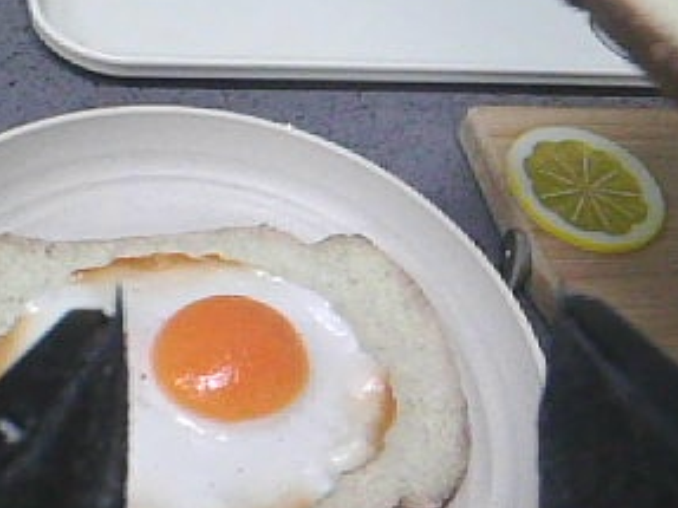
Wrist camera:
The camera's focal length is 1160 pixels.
Q: Is the surface at (390, 424) further back in the scene than the surface at (622, 483)? Reply YES or NO.
A: YES
Q: How far from the surface at (390, 424) is the surface at (343, 216)?
A: My estimate is 8.2cm.
Q: Quick one: depth of the surface at (646, 324)?
A: Maybe 38.0cm.
Q: Which sits closer to the camera, the surface at (327, 362) or the surface at (343, 216), in this frame?
A: That would be the surface at (327, 362).
Q: State how much farther from the camera the surface at (284, 90) is than the surface at (242, 230).
A: Looks like 7.9cm.
Q: What's the length of the vector from the surface at (327, 362) to the surface at (284, 90)?
A: Around 14.3cm.
